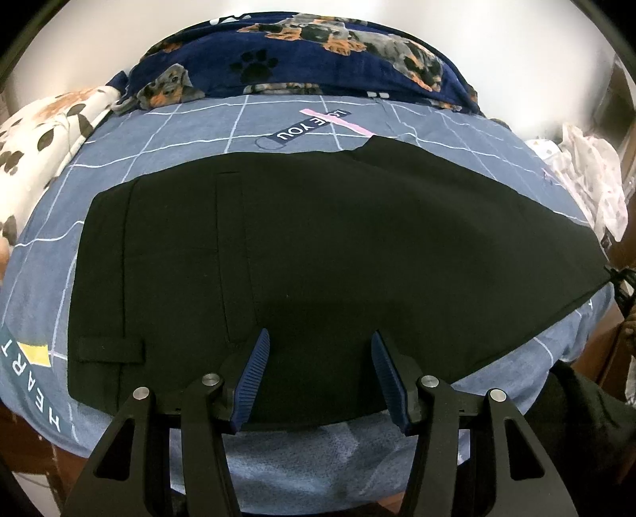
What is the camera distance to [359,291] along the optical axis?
13.3 centimetres

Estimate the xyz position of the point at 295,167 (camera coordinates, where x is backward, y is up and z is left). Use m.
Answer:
(-0.170, 0.076, 0.017)

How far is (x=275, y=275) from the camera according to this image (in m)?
0.132

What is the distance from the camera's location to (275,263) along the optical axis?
0.135 metres

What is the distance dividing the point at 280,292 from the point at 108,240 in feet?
0.385

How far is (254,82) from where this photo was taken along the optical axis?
30.6 cm

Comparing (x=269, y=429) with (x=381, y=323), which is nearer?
(x=269, y=429)

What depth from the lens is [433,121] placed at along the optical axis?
13.77 inches

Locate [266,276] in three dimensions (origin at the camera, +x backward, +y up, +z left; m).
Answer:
(-0.131, -0.004, 0.028)

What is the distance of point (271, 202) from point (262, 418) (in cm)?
12.6

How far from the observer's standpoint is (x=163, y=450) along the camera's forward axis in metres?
0.050

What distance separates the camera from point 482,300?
141 millimetres

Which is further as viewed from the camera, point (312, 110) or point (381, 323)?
point (312, 110)

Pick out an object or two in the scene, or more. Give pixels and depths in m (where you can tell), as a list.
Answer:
- blue grid-patterned bed sheet (199,131): 0.247 m
- white patterned cloth (592,171)
- navy dog-print blanket (302,52)
- white spotted cloth (44,131)

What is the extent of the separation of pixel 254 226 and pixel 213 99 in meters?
0.337

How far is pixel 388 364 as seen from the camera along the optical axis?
0.087 meters

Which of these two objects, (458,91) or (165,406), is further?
(458,91)

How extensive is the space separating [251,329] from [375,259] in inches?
3.20
